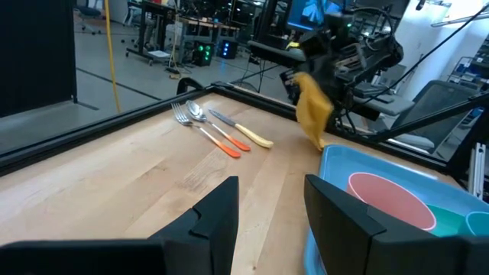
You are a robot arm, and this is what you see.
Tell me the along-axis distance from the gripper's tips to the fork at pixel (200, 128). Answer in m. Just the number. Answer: 0.410
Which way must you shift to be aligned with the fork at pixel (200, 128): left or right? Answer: left
